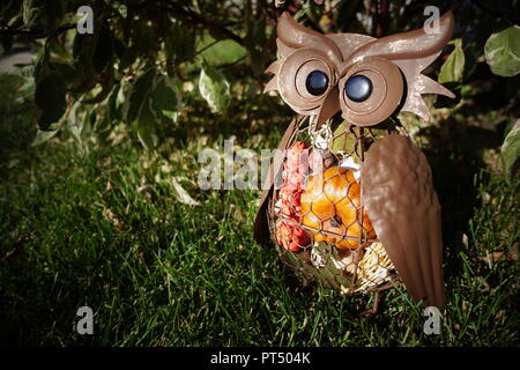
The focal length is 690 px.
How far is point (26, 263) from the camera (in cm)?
102.7
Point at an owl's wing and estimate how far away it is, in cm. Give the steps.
Position in the image: (407, 214)
Edge pixels: (384, 138), (439, 309)
Size in the image = √((439 − 384)² + (309 − 138)²) = 180 px
True size ≈ 19.1 cm
Depth = focal length × true size ÷ size in the image = 690 × 19.1 ÷ 180 = 73.2 cm
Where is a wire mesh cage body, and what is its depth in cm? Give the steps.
Position in the image: (329, 208)
Edge pixels: (311, 118), (343, 294)
Size in the image = √((343 − 311)² + (294 − 118)²) = 179 px
True size ≈ 20.7 cm
Depth = focal length × true size ÷ size in the image = 690 × 20.7 ÷ 179 = 79.8 cm
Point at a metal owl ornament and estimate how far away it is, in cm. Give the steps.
Position in the image: (356, 162)
Edge pixels: (347, 35), (363, 291)
Size in the image = √((363 − 347)² + (291 − 35)²) = 256 px
True size ≈ 28.7 cm
Depth = focal length × true size ÷ size in the image = 690 × 28.7 ÷ 256 = 77.4 cm
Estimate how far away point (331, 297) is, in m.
0.868
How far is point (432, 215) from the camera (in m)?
0.731
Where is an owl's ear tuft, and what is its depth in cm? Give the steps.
Position in the image: (409, 43)
Edge pixels: (350, 60), (452, 31)
Size in the image = √((452 − 350)² + (60 − 31)²) = 106 px
True size ≈ 11.2 cm
Depth = focal length × true size ÷ size in the image = 690 × 11.2 ÷ 106 = 72.9 cm
